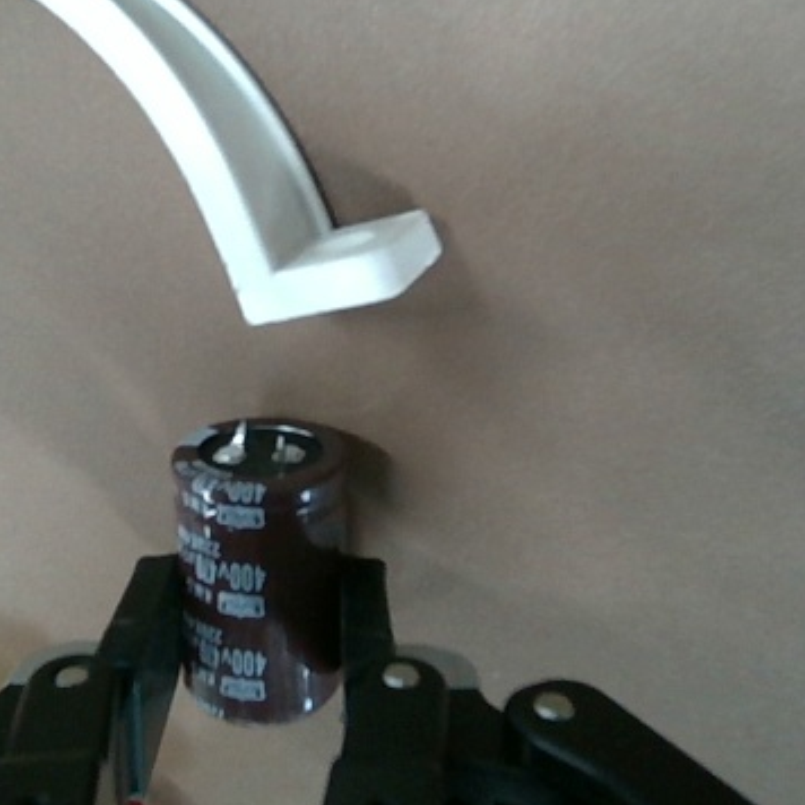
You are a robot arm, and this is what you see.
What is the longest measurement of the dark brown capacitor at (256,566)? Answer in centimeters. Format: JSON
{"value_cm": 5.0}
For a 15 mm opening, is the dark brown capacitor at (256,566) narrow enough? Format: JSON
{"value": false}
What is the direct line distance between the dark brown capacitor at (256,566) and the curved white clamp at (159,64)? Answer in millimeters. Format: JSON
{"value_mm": 78}
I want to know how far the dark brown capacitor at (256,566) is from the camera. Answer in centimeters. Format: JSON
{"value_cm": 13.8}
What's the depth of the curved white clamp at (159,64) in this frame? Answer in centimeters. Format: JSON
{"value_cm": 12.5}
